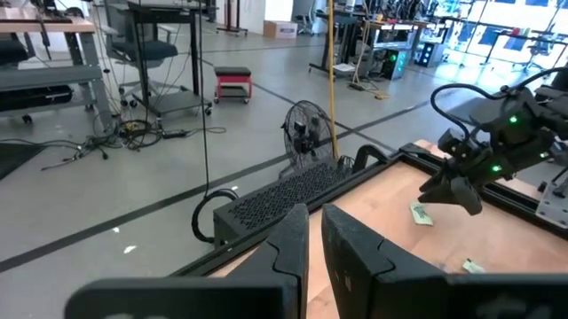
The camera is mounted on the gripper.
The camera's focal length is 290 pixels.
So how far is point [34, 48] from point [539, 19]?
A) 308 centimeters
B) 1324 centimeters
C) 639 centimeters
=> C
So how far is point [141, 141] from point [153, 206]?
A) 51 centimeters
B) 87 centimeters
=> B
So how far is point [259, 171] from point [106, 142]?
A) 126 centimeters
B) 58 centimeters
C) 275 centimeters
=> A
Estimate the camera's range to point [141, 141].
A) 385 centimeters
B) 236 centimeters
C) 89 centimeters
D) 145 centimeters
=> B
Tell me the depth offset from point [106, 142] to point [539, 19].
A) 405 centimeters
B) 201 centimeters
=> B
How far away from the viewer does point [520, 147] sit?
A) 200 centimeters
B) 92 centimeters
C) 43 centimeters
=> C
